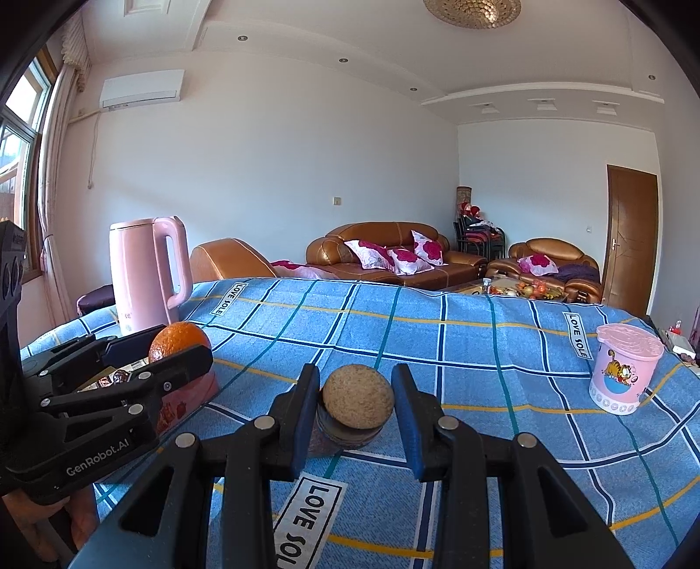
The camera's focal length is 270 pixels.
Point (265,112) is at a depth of 2.04 metres.
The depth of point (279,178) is 2.33 metres.
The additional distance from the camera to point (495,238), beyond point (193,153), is 1.66 metres.
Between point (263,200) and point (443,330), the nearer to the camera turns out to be point (443,330).
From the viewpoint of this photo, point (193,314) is 0.47 metres away.
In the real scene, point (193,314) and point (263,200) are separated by 2.13 metres, point to point.
